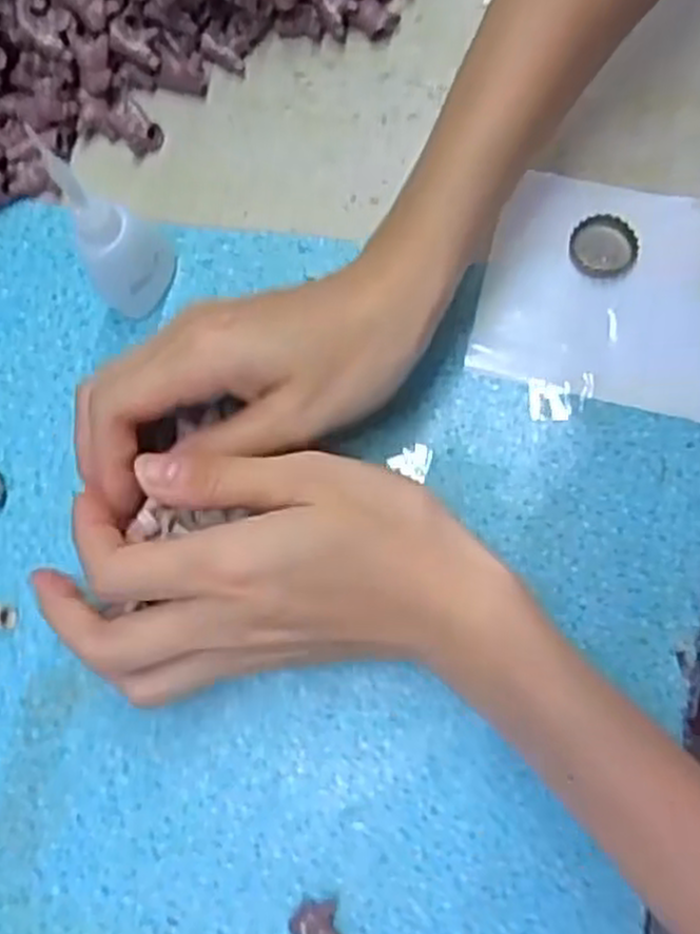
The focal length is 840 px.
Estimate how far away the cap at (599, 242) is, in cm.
35.9
